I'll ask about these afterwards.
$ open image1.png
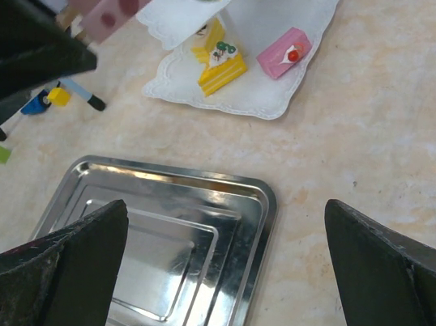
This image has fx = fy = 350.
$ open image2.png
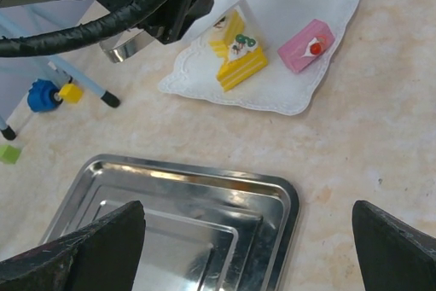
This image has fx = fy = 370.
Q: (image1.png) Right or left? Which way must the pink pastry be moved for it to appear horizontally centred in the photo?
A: left
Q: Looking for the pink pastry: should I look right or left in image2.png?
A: right
